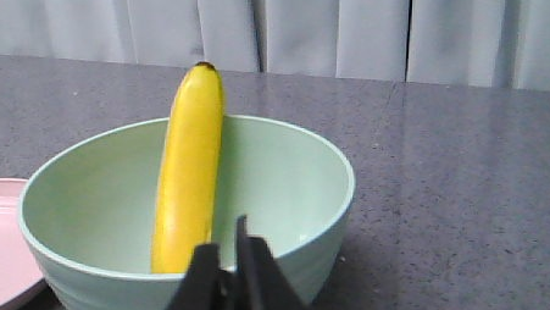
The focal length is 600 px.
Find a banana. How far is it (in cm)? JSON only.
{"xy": [193, 137], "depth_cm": 41.3}
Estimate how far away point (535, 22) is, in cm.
70.2
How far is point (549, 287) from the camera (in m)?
0.399
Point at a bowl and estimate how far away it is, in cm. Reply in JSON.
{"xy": [87, 203], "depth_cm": 41.9}
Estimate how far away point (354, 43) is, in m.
0.794
